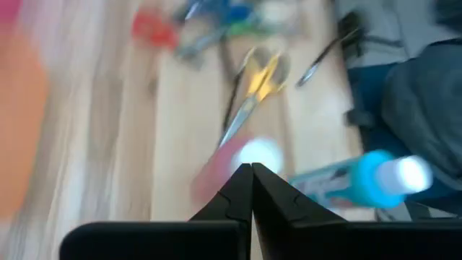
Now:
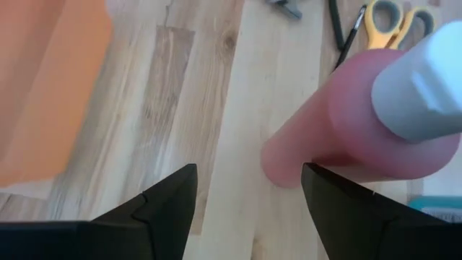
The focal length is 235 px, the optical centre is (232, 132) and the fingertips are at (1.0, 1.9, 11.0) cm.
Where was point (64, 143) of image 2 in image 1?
[19, 184]
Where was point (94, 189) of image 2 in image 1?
[53, 219]
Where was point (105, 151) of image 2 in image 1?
[59, 185]
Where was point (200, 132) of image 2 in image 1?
[138, 162]
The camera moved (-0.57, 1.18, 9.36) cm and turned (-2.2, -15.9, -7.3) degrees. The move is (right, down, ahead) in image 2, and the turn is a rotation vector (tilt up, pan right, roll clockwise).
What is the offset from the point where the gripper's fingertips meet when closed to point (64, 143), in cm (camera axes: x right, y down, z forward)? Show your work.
Match in image 1: (19, 184)
Lens distortion: small
Corrected for the turn = (19, 184) rotated by (2.2, 15.9, 7.3) degrees = (113, 148)
Disparity in x = 113 - 64 = 49 px
Pixels from centre = 113 - 232 = -119 px
Depth = (focal length * move right - pixels from centre * move ahead) / disparity = (235 * (-0.57) - (-119) * 9.36) / 49 = (-133.95 - (-1113.84)) / 49 = 979.89 / 49 = 20.0 cm
Right of the camera ~ -14.5 cm
Down from the camera ~ 0.9 cm
Offset = (right, down, depth) - fingertips = (-14.5, 0.9, 20.0) - (1.0, 1.9, 11.0) = (-15.5, -1.0, 9.0) cm
Between the fingers? no
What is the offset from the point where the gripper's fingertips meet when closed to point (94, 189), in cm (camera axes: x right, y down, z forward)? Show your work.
Match in image 1: (53, 219)
Lens distortion: small
Corrected for the turn = (53, 219) rotated by (2.2, 15.9, 7.3) degrees = (134, 181)
Disparity in x = 134 - 94 = 40 px
Pixels from centre = 134 - 232 = -98 px
Depth = (focal length * move right - pixels from centre * move ahead) / disparity = (235 * (-0.57) - (-98) * 9.36) / 40 = (-133.95 - (-917.28)) / 40 = 783.33 / 40 = 19.6 cm
Right of the camera = (x - centre x) * depth / focal length = (94 - 232) * 19.6 / 235 = -11.5 cm
Down from the camera = (y - centre y) * depth / focal length = (189 - 132) * 19.6 / 235 = 4.8 cm
Offset = (right, down, depth) - fingertips = (-11.5, 4.8, 19.6) - (1.0, 1.9, 11.0) = (-12.5, 2.9, 8.6) cm
Between the fingers? no
